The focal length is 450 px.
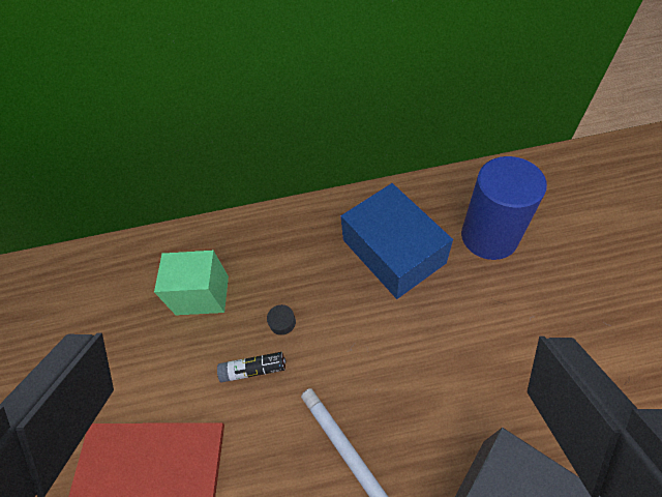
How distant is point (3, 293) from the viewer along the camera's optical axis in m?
0.408

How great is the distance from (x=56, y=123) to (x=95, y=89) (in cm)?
8.5

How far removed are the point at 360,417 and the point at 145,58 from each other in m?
0.505

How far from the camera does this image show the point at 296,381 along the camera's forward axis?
345mm

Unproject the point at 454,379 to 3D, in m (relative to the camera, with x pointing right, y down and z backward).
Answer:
(0.092, 0.098, -0.337)

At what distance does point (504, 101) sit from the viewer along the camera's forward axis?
75.1 cm

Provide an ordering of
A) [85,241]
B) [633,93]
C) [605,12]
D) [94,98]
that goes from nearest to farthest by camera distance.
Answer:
[85,241], [94,98], [605,12], [633,93]

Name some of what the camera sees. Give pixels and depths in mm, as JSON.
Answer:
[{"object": "cap", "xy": [280, 319], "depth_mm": 361}, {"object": "block", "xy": [395, 239], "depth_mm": 359}, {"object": "cylinder", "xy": [502, 206], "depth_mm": 325}, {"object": "pen", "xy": [342, 445], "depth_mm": 310}, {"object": "battery", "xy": [250, 367], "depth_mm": 340}]

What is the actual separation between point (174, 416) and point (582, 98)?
806 mm

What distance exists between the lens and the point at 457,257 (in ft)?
1.282

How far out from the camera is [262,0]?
537 millimetres

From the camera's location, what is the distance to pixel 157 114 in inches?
25.28

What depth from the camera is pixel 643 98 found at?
66.30 inches

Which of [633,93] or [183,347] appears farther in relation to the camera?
[633,93]

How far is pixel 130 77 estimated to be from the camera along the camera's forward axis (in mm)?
587

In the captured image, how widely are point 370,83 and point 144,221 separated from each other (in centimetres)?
47.4

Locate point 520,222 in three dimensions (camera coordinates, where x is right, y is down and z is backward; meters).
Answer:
(0.143, -0.020, -0.339)

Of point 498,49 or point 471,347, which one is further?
point 498,49
